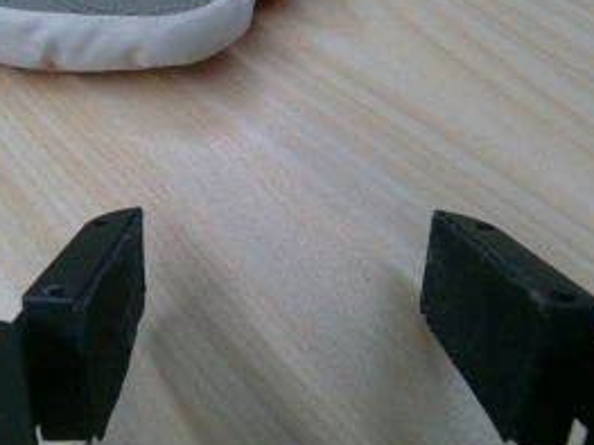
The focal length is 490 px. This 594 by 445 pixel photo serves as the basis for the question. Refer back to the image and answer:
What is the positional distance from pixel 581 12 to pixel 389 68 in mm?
64

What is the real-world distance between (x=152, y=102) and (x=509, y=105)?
0.327ft

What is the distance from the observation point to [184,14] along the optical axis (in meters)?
0.12

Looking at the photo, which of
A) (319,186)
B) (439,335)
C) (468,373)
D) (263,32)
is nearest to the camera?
(468,373)

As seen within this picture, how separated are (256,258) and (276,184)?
0.84 inches

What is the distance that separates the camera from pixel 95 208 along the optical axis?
0.397ft

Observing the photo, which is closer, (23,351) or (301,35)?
(23,351)

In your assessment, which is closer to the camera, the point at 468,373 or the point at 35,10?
the point at 468,373

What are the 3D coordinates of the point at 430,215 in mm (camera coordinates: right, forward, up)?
(32, 127, 2)

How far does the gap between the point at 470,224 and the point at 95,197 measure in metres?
0.09

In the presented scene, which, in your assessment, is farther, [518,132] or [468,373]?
[518,132]

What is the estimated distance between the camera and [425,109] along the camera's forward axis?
0.460ft

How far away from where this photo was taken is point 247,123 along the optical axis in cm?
13.5

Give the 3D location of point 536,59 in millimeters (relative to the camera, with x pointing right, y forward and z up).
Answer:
(69, 149, 47)

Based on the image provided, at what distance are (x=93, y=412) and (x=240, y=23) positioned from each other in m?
0.10

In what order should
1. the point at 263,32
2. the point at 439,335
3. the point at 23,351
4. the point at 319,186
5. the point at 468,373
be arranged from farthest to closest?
the point at 263,32, the point at 319,186, the point at 439,335, the point at 468,373, the point at 23,351

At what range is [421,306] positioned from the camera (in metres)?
0.12

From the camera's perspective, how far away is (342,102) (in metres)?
0.14

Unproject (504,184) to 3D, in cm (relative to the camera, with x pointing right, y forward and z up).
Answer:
(5.2, 13.2, 1.0)

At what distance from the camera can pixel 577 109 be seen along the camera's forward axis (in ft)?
0.47

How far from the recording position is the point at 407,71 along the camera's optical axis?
14.6cm

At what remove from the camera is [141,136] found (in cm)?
13.1
